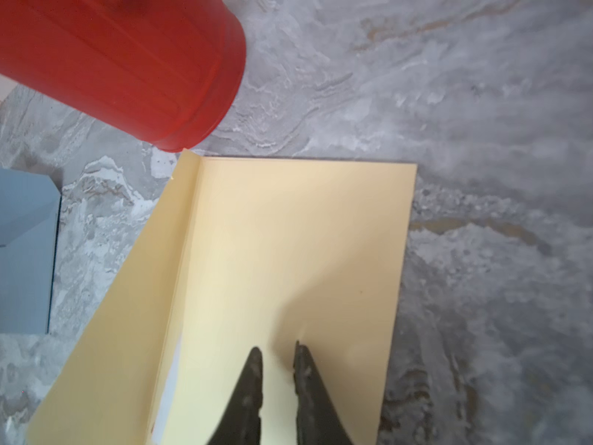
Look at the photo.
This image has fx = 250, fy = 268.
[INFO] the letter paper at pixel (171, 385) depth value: 5.0in
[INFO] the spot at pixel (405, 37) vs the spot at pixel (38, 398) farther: the spot at pixel (38, 398)
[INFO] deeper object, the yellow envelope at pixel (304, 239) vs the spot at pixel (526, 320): the yellow envelope at pixel (304, 239)
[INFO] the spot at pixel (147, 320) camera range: 4.7in
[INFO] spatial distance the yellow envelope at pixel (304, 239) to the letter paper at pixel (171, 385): 4.0in
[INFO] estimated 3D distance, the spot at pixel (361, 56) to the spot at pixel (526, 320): 4.3in
